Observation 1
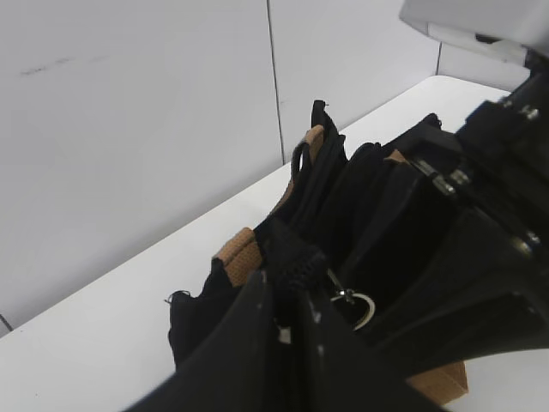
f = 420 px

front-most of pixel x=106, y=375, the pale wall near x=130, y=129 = Pixel x=106, y=375
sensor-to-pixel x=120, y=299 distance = 41.3 centimetres
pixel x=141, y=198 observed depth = 47.8 centimetres
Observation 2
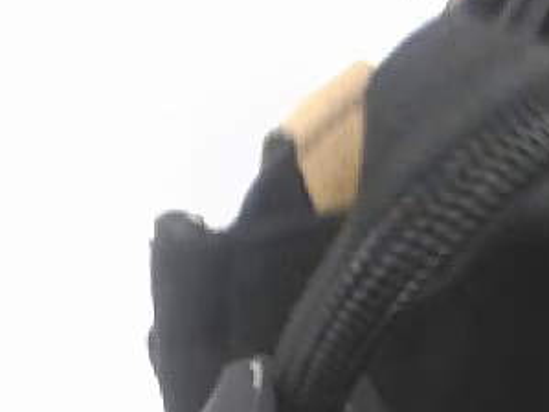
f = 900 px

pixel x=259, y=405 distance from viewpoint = 10.1 centimetres
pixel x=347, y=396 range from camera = 10.4 centimetres
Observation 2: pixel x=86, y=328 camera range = 26.6 centimetres
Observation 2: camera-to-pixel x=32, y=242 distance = 28.7 centimetres
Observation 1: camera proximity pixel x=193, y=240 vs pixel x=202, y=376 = Pixel x=202, y=376
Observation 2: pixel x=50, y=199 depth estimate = 30.0 centimetres
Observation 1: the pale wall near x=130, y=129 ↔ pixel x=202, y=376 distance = 40.0 centimetres
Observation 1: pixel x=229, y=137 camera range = 52.7 centimetres
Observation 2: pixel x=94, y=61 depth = 35.6 centimetres
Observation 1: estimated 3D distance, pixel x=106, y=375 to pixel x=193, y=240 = 16.7 centimetres
